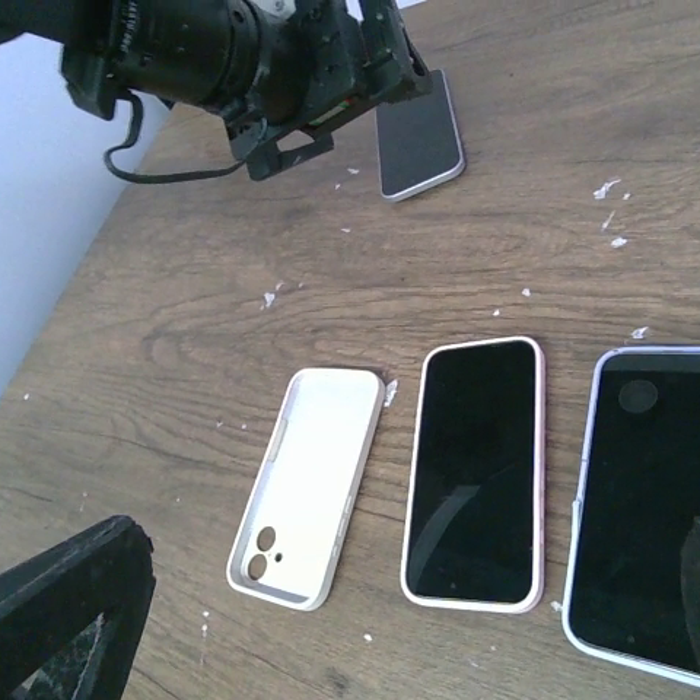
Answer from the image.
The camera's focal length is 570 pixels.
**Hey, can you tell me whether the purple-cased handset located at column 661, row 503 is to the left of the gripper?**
No.

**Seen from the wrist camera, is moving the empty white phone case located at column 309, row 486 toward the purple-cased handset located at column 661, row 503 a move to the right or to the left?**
Right.

